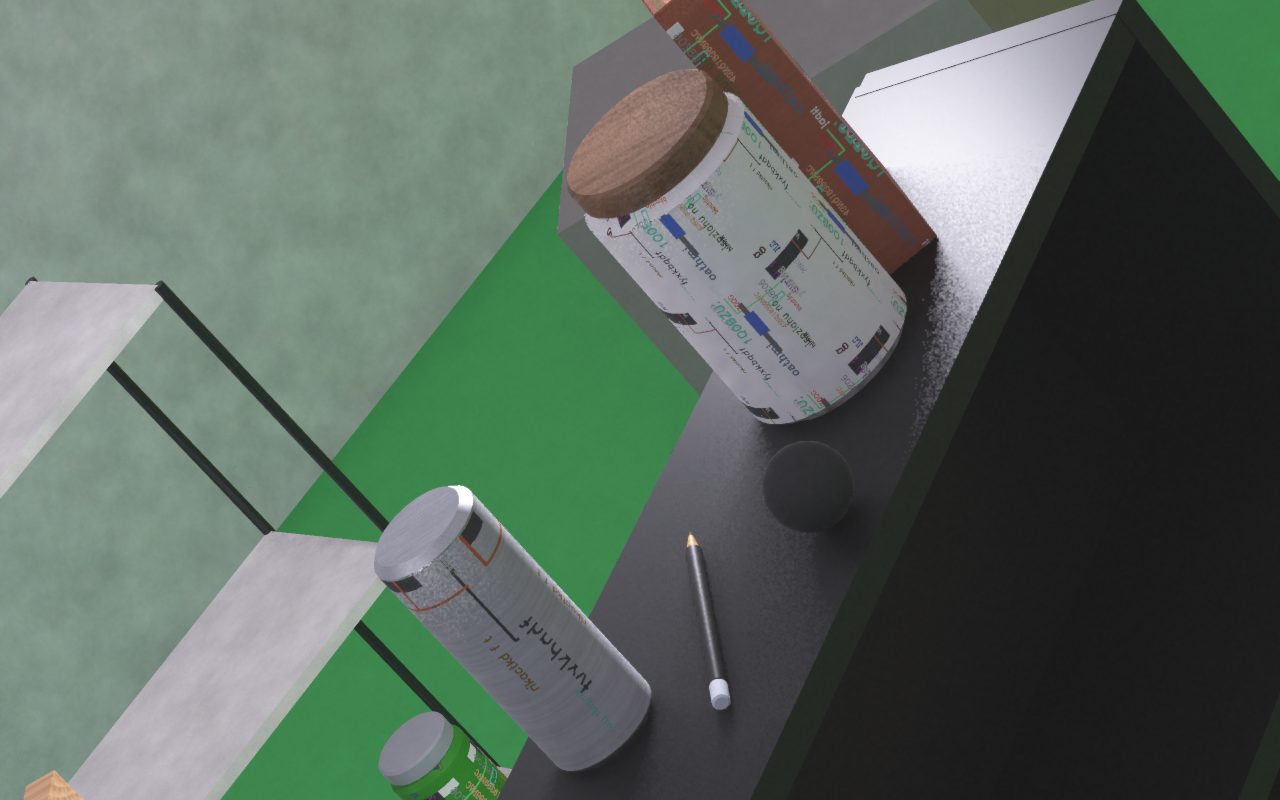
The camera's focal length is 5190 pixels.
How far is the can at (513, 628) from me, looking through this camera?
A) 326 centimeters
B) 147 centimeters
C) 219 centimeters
C
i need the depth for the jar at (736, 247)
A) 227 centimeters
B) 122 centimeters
A
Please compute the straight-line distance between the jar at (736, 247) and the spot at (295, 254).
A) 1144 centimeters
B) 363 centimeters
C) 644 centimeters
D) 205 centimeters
B
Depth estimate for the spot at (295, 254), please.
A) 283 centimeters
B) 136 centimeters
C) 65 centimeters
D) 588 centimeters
D
